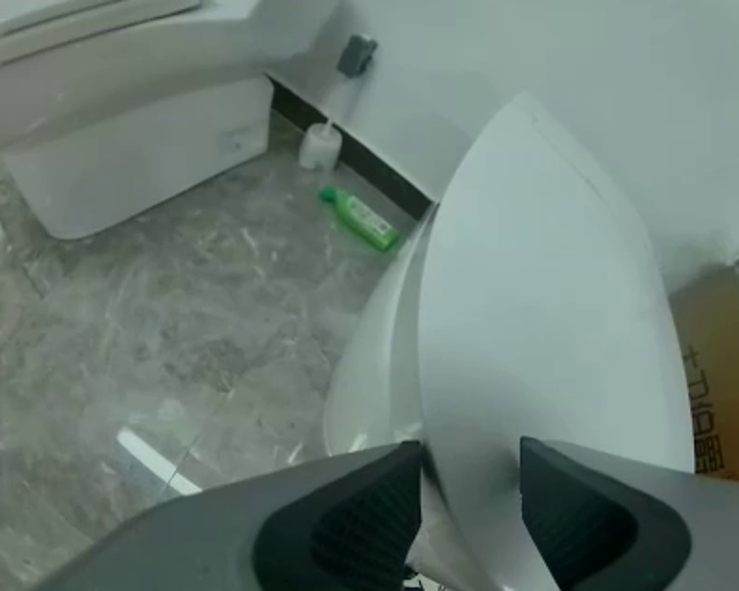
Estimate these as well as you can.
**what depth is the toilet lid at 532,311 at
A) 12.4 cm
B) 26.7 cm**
A) 12.4 cm

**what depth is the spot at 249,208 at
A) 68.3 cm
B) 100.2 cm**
A) 68.3 cm

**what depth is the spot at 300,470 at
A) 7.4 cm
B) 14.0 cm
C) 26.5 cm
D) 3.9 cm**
A) 7.4 cm

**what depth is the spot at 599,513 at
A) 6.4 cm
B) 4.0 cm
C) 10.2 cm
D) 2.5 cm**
B) 4.0 cm

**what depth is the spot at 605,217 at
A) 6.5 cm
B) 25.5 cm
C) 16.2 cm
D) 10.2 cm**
B) 25.5 cm

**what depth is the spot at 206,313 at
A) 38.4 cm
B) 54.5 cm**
B) 54.5 cm

